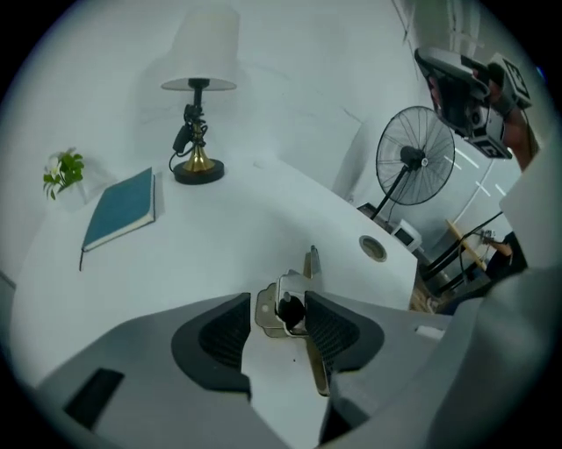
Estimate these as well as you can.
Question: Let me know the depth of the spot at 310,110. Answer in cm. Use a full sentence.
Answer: The spot at 310,110 lies at roughly 48.0 cm from the camera.

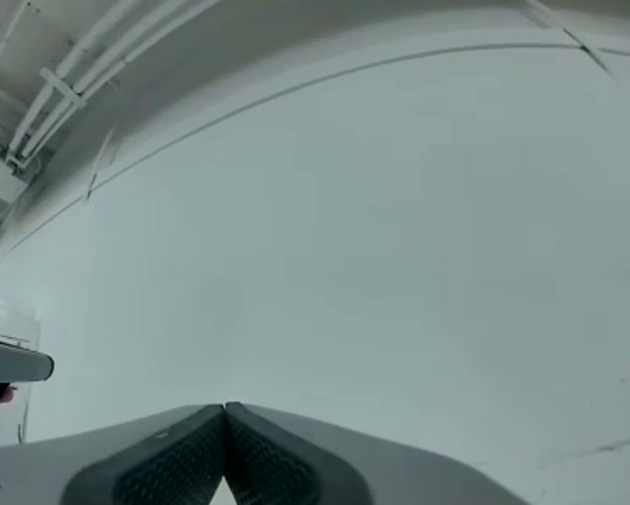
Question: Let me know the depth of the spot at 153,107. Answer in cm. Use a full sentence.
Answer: The spot at 153,107 lies at roughly 149.8 cm from the camera.

